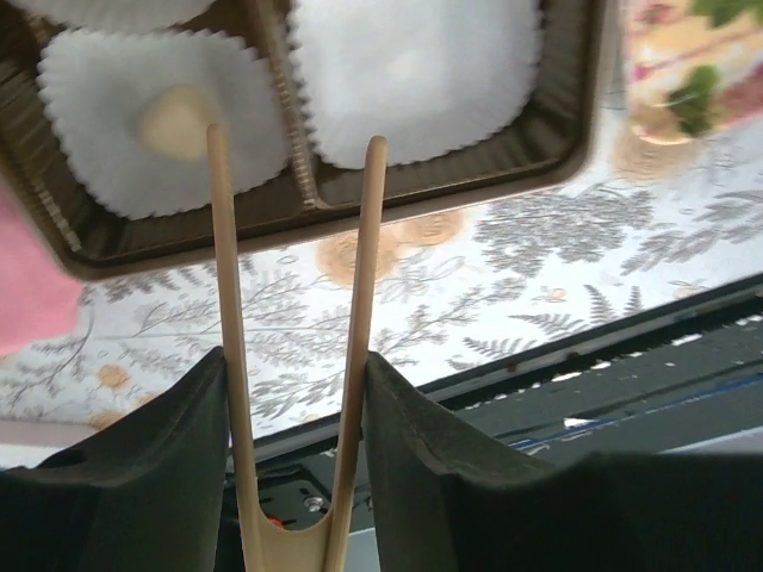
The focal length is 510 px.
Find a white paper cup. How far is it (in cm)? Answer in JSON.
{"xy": [109, 155], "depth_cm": 21.0}
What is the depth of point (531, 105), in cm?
19.8
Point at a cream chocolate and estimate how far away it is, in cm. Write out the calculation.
Pixel: (174, 117)
Opposite edges: (167, 157), (190, 86)
Size in pixels = √((190 - 167)² + (157 - 86)²) = 75 px
Real size ≈ 3.1 cm
Distance from the camera = focal length × real size / size in pixels = 510 × 3.1 / 75 = 21.1 cm
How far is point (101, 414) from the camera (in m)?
0.347
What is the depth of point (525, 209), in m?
0.250
